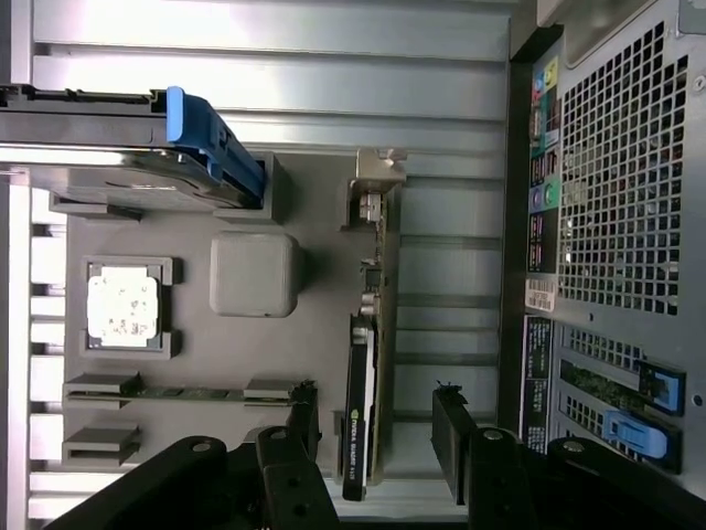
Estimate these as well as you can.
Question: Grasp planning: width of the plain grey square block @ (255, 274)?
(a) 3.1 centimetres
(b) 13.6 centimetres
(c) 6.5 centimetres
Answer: a

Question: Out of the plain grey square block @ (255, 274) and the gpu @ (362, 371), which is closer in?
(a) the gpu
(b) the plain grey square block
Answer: b

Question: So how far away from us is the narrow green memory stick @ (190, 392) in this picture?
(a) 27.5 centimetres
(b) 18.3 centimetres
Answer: a

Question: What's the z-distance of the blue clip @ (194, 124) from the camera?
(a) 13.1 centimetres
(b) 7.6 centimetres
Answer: a

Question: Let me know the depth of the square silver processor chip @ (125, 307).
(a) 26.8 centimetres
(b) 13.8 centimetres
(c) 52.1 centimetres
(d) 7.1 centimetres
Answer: a

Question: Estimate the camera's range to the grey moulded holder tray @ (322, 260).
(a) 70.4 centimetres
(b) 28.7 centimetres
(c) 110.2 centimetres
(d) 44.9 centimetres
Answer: b

